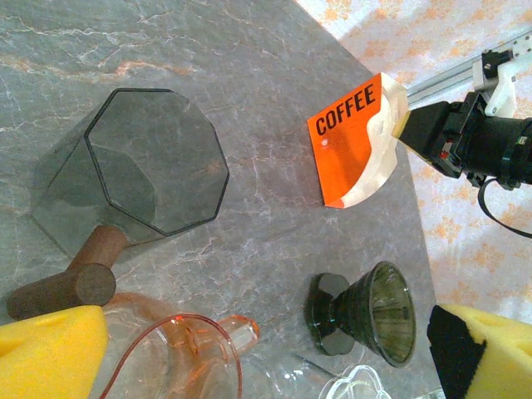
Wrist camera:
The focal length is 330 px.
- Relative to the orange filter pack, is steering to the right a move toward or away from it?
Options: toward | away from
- toward
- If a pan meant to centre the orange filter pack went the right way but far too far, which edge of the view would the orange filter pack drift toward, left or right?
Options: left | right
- left
